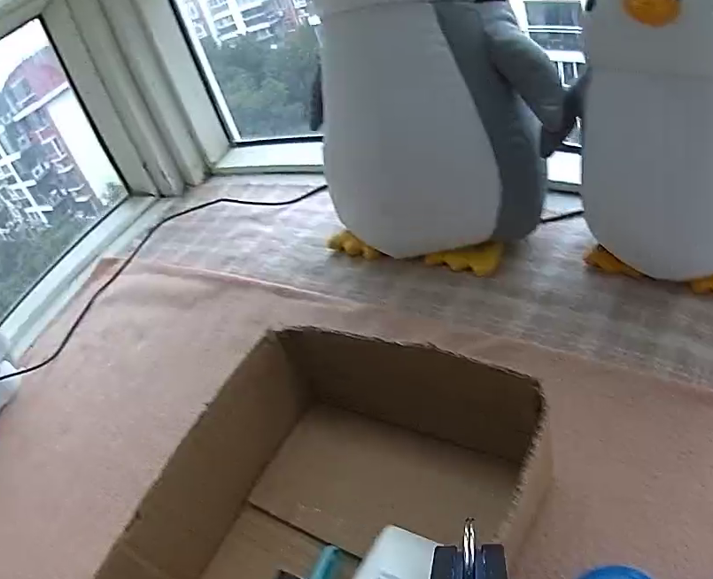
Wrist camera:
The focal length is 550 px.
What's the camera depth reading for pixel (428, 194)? 382 millimetres
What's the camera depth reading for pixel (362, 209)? 422 millimetres
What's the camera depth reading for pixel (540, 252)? 395 millimetres
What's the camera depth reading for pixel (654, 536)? 209 millimetres
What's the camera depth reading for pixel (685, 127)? 262 millimetres
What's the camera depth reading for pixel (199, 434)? 278 millimetres
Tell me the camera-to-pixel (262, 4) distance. 558 millimetres
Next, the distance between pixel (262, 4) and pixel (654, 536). 617 millimetres
